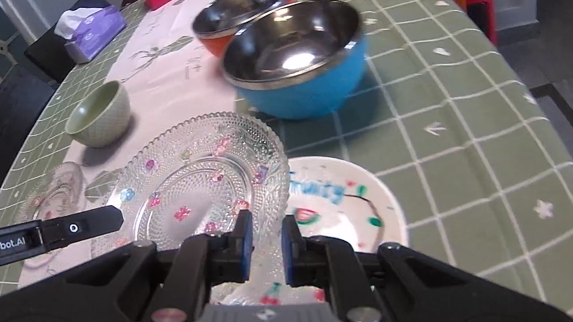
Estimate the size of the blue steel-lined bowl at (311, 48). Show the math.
Actual span ≈ 11.9 cm
Edges: (224, 72), (365, 50)
Span in the image = sqrt((365 - 224)^2 + (72 - 50)^2) = 143 px
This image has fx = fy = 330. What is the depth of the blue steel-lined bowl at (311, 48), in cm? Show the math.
Depth = focal length * actual span / span in the image = 330 * 11.9 / 143 = 27.5 cm
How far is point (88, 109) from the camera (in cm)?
42.6
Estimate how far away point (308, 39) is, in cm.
30.8
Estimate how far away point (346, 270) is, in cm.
7.5
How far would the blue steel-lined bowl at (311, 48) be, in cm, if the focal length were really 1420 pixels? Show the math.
Depth = focal length * actual span / span in the image = 1420 * 11.9 / 143 = 118.2 cm
